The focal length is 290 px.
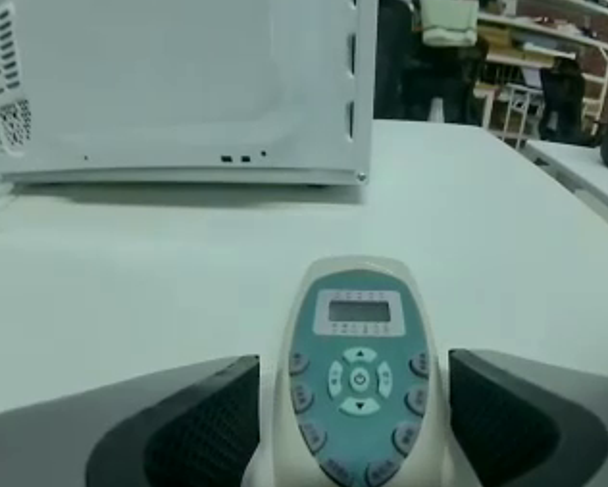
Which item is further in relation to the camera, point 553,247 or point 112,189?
point 112,189

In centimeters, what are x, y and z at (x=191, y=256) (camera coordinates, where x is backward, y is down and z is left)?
(-19.2, 1.0, 7.4)

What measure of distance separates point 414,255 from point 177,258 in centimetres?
15.4

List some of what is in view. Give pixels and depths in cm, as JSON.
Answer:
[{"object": "remote", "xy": [358, 385], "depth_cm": 7.9}]

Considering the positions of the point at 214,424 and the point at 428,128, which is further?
the point at 428,128

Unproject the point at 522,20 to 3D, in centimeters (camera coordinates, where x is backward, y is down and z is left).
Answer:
(-186.7, -221.5, -209.8)

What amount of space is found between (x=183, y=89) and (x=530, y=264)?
0.873 ft

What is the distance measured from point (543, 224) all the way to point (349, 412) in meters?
0.224

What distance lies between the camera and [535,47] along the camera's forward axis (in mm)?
1937

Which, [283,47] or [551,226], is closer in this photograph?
[283,47]

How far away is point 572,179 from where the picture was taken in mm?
312

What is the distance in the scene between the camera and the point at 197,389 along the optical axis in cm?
7.2

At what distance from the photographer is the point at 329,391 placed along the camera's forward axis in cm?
8.0

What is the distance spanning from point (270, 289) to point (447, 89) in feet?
5.539

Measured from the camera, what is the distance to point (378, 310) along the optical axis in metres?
0.097

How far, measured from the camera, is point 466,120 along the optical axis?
146.4 cm

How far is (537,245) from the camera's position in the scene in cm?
17.0

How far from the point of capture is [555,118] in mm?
1580
